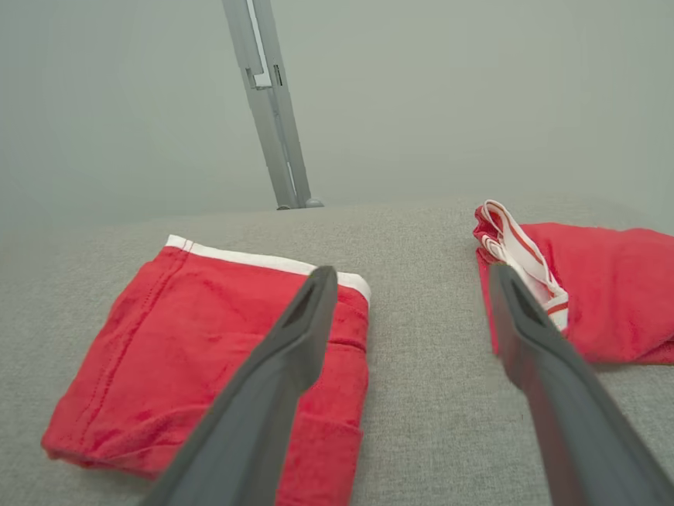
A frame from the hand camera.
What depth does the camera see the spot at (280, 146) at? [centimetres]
Maybe 78.2 centimetres.
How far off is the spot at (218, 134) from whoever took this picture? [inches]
About 30.9 inches from the camera.
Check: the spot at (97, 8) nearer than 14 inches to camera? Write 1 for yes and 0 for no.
0
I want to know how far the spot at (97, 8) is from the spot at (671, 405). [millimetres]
That's roughly 925 millimetres.
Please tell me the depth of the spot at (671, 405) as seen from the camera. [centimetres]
Its depth is about 19.4 centimetres.
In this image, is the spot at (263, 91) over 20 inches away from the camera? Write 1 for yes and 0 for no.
1
